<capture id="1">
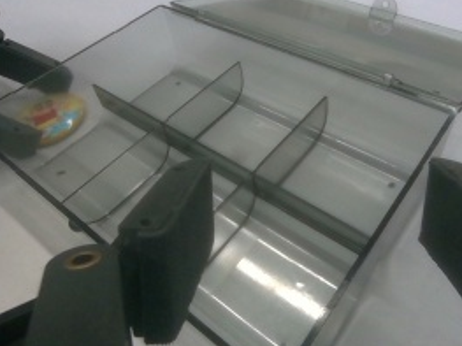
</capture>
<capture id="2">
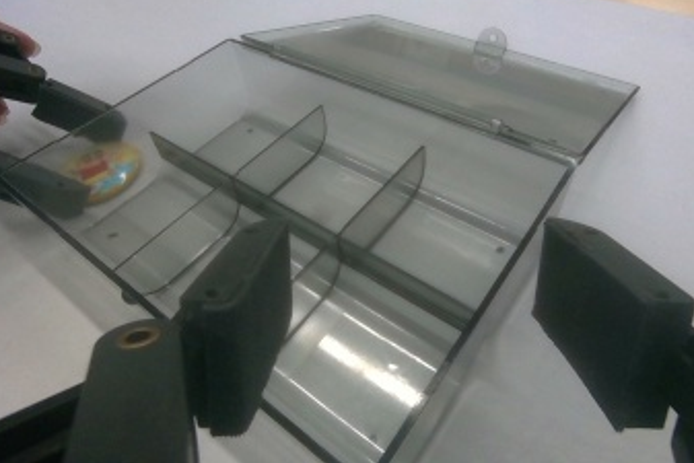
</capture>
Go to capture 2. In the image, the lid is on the right.
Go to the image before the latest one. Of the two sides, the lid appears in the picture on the right.
